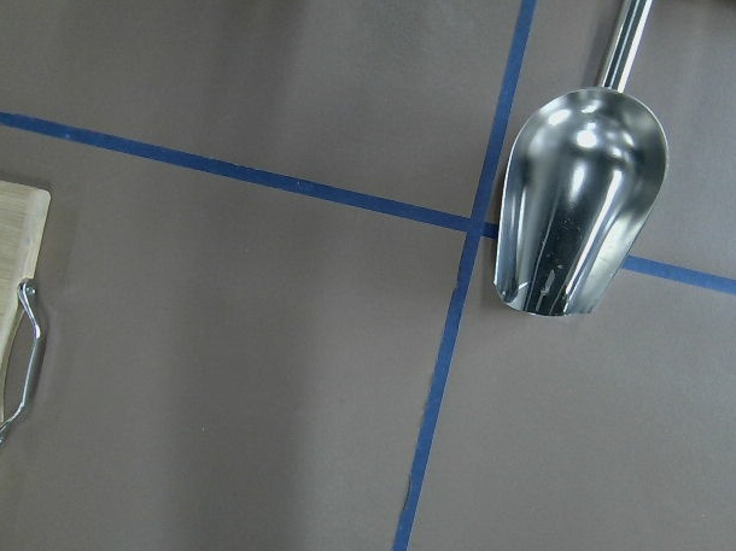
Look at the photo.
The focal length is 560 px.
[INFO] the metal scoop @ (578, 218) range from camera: 35.7 centimetres.
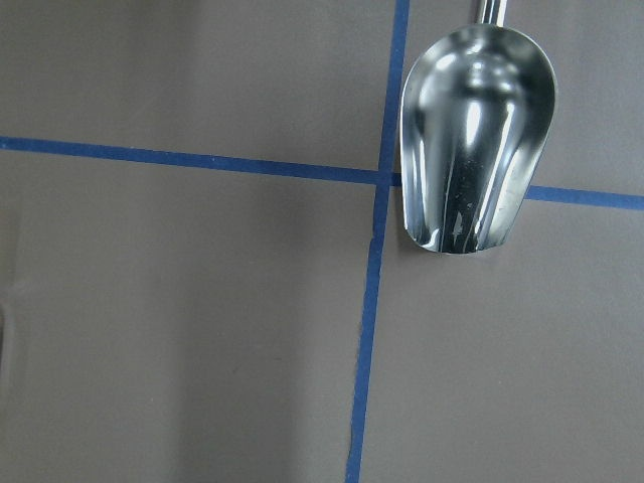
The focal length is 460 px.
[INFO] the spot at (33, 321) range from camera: 34.6 centimetres.
